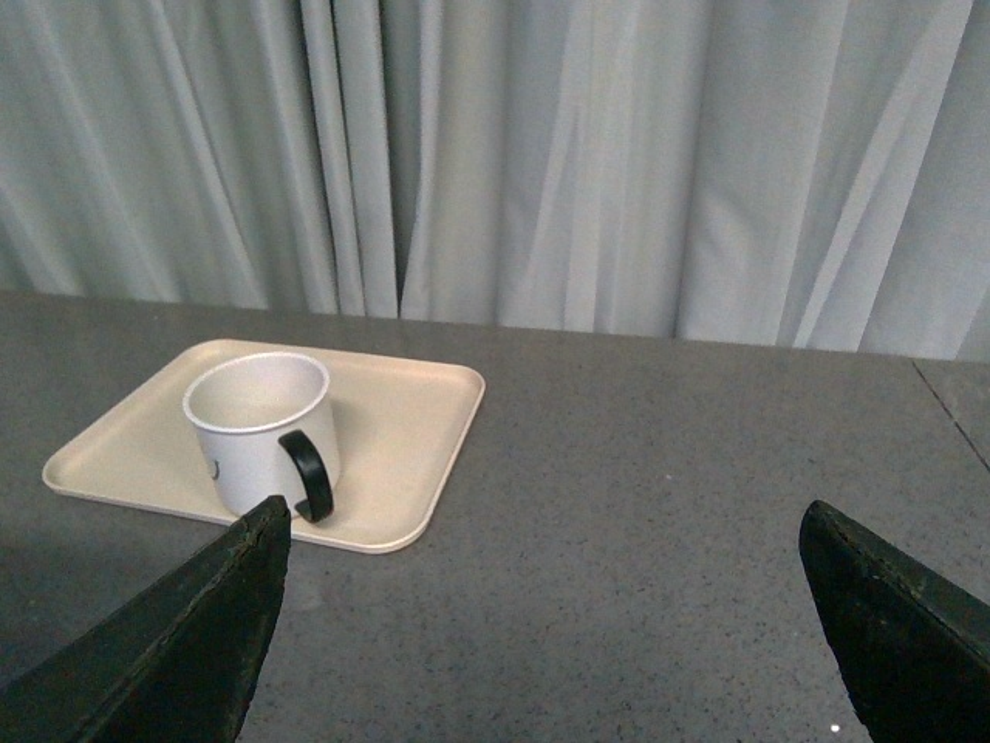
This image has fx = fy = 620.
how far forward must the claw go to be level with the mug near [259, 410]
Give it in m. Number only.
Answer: 0.32
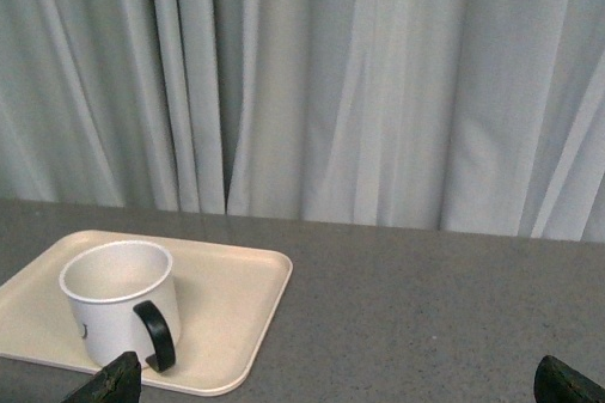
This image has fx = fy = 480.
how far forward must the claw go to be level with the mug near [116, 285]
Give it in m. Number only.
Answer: 0.32
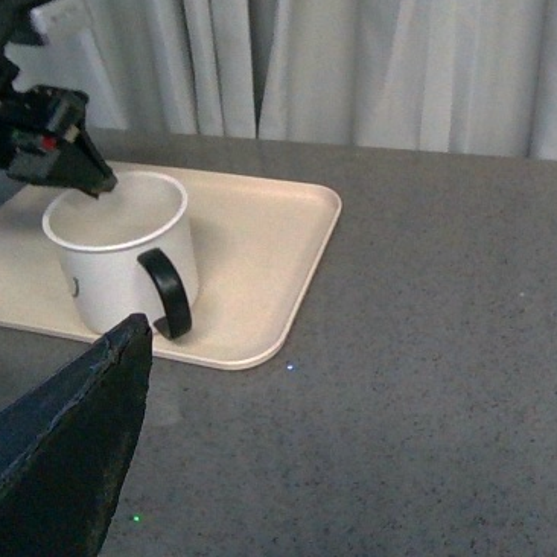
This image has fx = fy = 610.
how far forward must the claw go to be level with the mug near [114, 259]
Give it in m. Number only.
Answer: 0.24
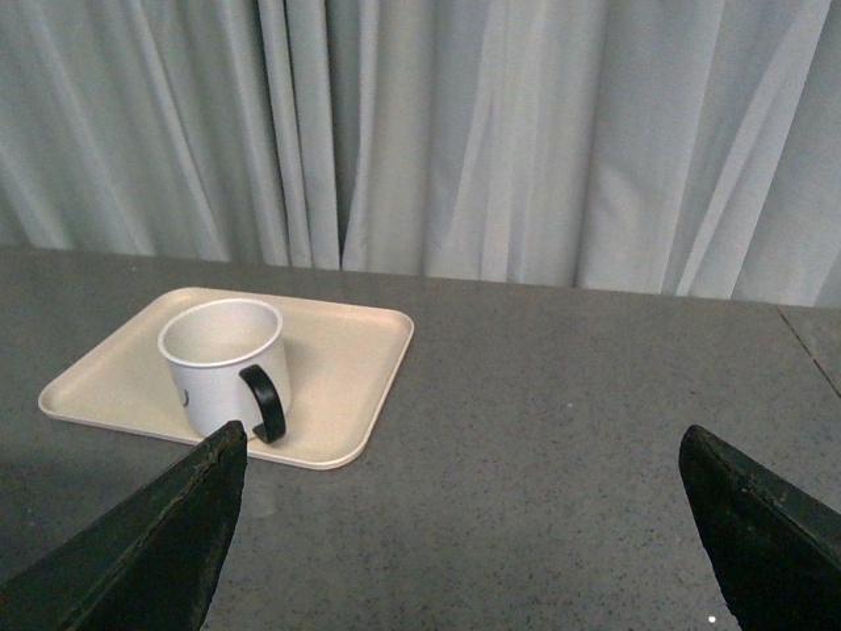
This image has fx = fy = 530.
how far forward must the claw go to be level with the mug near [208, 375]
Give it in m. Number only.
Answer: 0.24
